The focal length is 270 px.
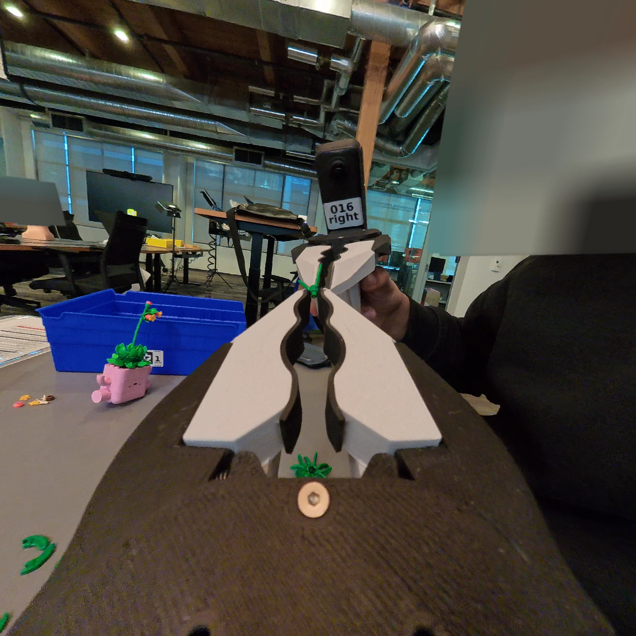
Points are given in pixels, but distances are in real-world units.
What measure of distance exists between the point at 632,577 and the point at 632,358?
0.150 m

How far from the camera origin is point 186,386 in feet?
0.257

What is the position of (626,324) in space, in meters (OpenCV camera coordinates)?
(0.249, 0.005, 0.215)

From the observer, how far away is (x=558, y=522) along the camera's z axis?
226mm

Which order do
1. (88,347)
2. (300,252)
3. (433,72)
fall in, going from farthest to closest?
(433,72) > (88,347) > (300,252)

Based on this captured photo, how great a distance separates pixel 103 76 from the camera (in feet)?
12.269

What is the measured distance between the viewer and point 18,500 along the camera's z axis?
22.6 cm

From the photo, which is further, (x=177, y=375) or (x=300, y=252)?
(x=177, y=375)

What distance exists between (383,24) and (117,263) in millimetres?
2711

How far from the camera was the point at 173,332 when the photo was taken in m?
0.435

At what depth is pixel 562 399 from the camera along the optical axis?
24.0 centimetres

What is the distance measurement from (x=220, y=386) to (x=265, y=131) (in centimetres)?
582.5

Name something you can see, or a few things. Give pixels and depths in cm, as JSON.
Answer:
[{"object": "blue bin", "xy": [192, 330], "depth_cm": 43.9}, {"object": "pink lego pot", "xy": [124, 382], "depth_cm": 35.1}, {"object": "grey table", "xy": [51, 447], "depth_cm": 28.1}]

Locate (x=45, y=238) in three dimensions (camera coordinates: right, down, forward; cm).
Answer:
(-224.5, -65.7, 219.9)

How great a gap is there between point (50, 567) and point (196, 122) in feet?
19.519

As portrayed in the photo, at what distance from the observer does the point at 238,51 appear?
350.9 cm

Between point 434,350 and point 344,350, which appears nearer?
point 344,350

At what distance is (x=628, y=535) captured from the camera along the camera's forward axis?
7.56 inches
